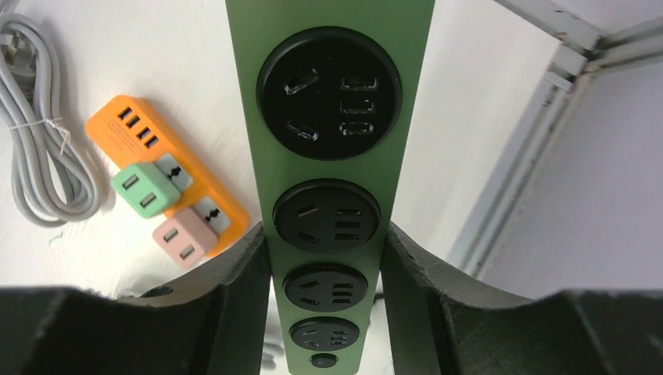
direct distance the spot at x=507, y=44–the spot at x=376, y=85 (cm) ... 33.6
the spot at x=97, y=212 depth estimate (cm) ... 32.4
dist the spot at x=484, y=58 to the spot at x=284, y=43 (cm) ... 33.0
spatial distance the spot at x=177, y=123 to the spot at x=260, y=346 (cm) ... 26.6
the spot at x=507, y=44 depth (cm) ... 34.2
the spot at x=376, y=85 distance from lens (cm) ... 8.0
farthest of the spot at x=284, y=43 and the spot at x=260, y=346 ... spot at x=260, y=346
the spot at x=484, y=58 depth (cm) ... 34.2
